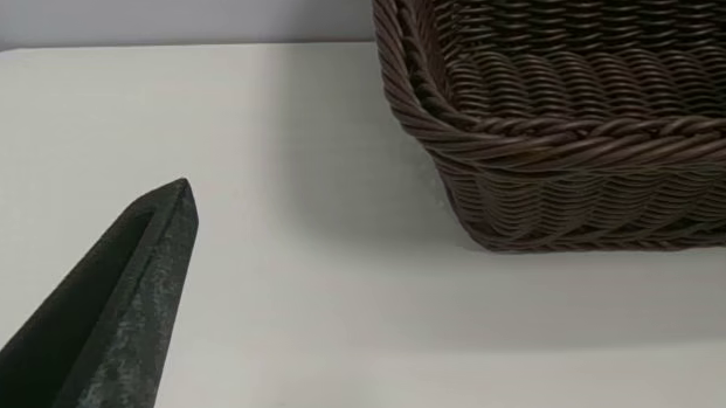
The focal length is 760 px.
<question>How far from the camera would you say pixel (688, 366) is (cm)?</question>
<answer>28.8 centimetres</answer>
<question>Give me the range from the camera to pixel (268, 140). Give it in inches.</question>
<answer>15.3 inches</answer>
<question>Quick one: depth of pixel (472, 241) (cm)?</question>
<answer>33.7 centimetres</answer>
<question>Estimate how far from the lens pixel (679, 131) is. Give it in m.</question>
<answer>0.237 metres</answer>
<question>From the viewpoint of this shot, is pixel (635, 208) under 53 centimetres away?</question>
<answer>Yes</answer>
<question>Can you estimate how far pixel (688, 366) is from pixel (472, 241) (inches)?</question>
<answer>4.1 inches</answer>
